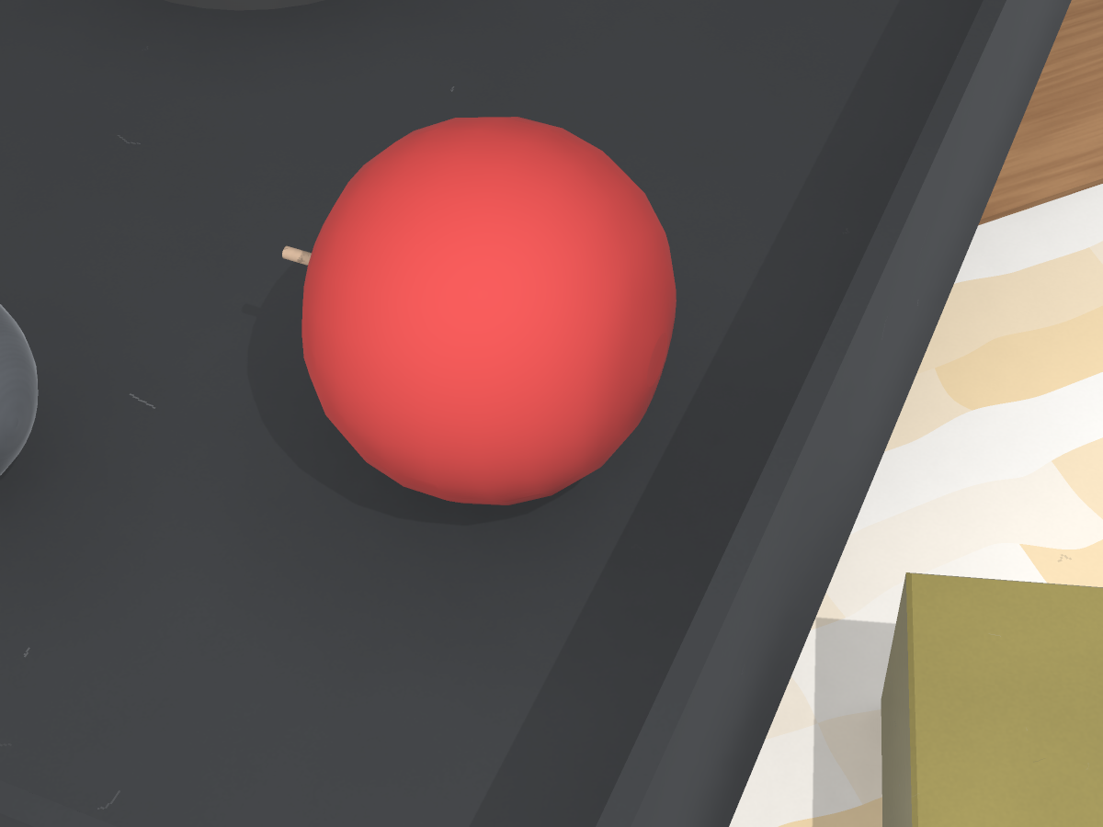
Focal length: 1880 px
<question>What's the camera's distance to the spot at pixel x=475, y=320?</question>
<answer>31.5 centimetres.</answer>
<question>how much further is the spot at pixel x=363, y=103 than the spot at pixel x=379, y=366 from the cam</question>
<answer>13.2 centimetres.</answer>
<question>Checking: how far is the spot at pixel x=273, y=326 from my camera right now?</question>
<answer>40.1 centimetres.</answer>
<question>From where this photo was taken, how far away is the spot at pixel x=730, y=120?</question>
<answer>44.7 centimetres.</answer>
<question>Is the spot at pixel x=253, y=396 in excess of 80 centimetres from the lens?</question>
<answer>Nope.</answer>
<question>How far is the spot at pixel x=155, y=314 from where the picture was taken?</question>
<answer>40.4 centimetres.</answer>
